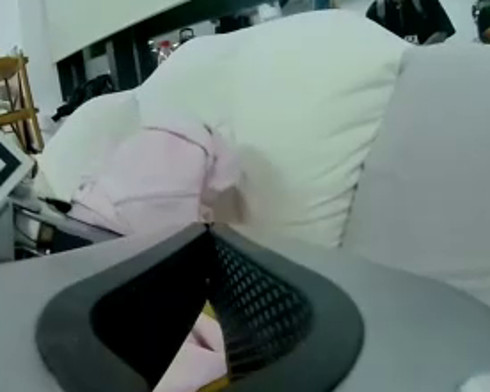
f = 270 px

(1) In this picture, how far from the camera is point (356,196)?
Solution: It's about 27.6 cm away.
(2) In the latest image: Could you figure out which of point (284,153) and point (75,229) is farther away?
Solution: Point (284,153) sits farther back.
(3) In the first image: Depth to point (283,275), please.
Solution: It's about 7.6 cm away.
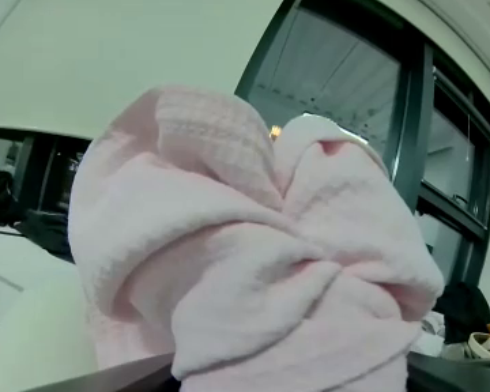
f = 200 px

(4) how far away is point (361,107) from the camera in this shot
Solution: 286.8 cm, roughly.
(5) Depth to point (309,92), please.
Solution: Roughly 306.1 cm from the viewpoint.
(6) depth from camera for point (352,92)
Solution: It's roughly 266.6 cm from the lens.
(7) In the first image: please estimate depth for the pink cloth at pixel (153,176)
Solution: The depth is 22.0 cm.
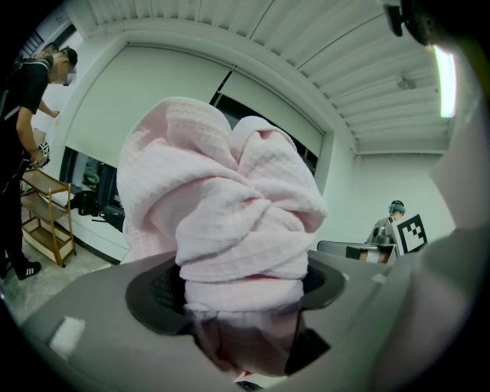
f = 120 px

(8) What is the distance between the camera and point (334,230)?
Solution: It's 170.2 cm away.
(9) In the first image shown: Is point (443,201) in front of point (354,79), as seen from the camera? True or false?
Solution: true
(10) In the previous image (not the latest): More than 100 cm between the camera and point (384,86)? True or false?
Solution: true
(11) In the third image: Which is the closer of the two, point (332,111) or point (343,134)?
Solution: It looks like point (332,111) is nearer.
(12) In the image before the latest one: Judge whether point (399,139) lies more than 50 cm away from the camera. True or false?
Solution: true
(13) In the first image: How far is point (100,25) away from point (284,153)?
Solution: Around 123.2 cm.
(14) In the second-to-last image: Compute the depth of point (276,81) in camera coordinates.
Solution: It's about 311.1 cm away.
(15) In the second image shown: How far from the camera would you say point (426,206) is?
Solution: About 85.6 cm.
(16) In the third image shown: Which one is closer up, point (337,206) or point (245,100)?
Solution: I'd say point (245,100).
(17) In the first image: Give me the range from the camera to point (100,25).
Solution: Approximately 98.0 cm.
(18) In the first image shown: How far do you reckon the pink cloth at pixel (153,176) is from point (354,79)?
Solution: About 22.5 cm apart.
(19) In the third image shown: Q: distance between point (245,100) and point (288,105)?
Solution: About 66.8 cm apart.
